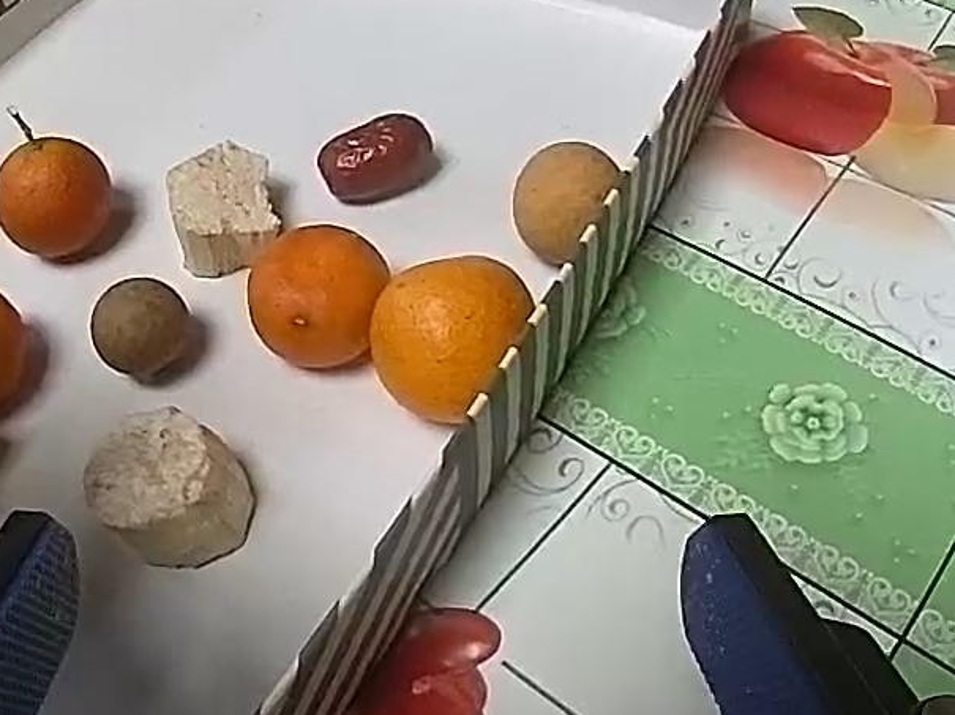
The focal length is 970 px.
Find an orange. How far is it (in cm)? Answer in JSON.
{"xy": [310, 295], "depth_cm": 19.9}
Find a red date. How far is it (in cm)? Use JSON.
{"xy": [389, 153], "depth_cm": 23.8}
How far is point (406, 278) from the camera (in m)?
0.191
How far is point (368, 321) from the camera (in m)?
0.201
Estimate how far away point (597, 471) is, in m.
0.186
